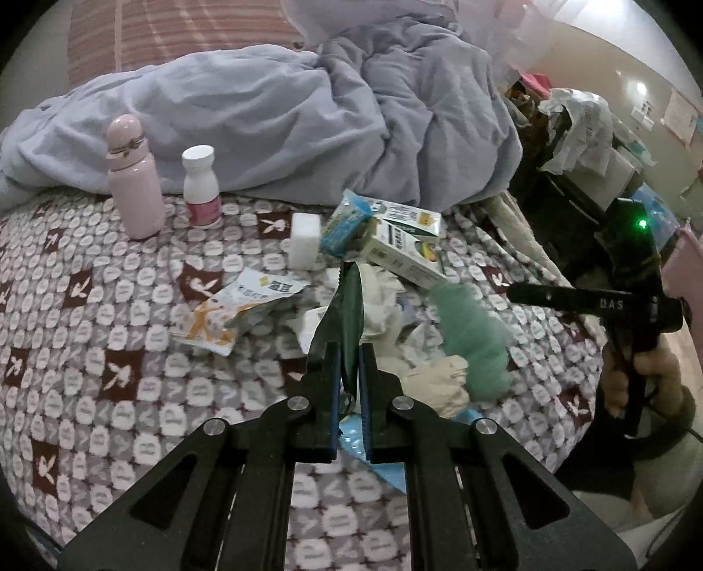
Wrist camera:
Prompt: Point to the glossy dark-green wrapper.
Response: (347, 321)

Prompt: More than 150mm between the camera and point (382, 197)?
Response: yes

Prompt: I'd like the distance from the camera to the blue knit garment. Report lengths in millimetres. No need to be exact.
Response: This image doesn't seem to have a blue knit garment in it.

